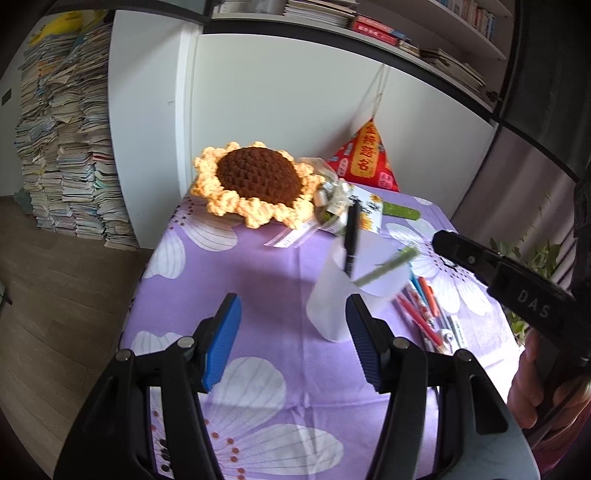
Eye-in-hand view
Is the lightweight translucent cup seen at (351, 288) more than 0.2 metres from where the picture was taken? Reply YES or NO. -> NO
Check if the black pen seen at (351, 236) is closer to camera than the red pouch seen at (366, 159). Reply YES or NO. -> YES
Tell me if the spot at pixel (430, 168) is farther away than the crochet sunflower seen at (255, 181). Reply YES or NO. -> YES
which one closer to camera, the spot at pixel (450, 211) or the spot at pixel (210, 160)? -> the spot at pixel (210, 160)
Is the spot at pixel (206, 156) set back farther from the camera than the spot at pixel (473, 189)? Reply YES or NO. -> NO
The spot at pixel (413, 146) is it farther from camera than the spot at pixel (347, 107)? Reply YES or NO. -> YES
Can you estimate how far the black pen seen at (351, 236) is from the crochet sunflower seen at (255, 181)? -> about 0.177 metres
